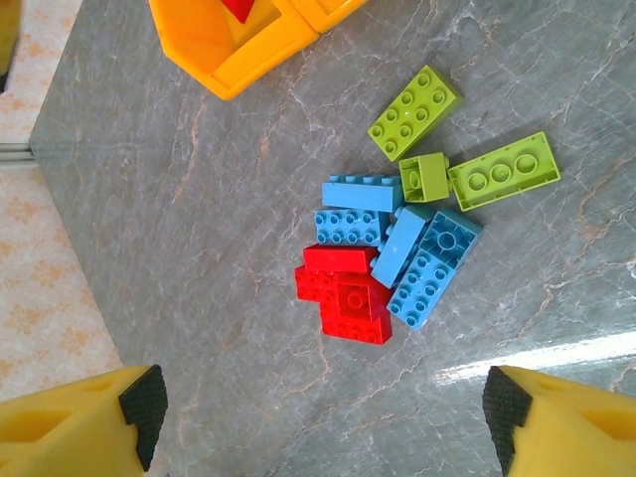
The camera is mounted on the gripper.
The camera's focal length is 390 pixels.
If this picture were rotated 180 degrees, would the blue lego at pixel 368,193 end up to the right or left of the green brick at pixel 522,166?
right
Moving sideways, through which edge could the green brick at pixel 522,166 leave the frame after the shorter trip: right or left?
right
